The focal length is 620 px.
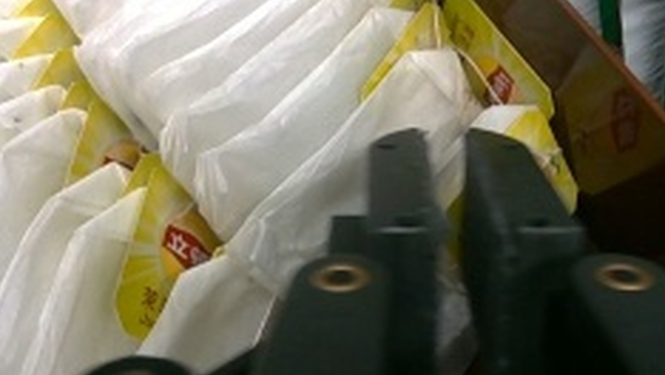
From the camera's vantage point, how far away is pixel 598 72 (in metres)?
0.097

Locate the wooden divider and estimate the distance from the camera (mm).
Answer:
(649, 157), 95 mm

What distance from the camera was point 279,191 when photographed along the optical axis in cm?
10.3

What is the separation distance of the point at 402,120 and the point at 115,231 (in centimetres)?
5.2

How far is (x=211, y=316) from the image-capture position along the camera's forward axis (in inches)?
4.05

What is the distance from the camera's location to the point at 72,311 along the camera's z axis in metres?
0.100

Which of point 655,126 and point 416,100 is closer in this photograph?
point 655,126

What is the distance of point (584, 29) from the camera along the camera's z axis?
95mm

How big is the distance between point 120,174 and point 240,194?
0.076 feet

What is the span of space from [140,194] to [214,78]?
0.078 ft

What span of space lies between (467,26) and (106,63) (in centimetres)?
6.6

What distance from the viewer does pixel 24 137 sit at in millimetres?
107

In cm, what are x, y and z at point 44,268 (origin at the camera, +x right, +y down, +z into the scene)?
(-4.5, 1.3, 10.1)

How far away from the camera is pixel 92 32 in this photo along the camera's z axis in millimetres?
109

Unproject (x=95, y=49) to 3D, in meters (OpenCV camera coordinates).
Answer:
(-0.039, -0.023, 0.107)

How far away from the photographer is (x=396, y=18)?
0.114m
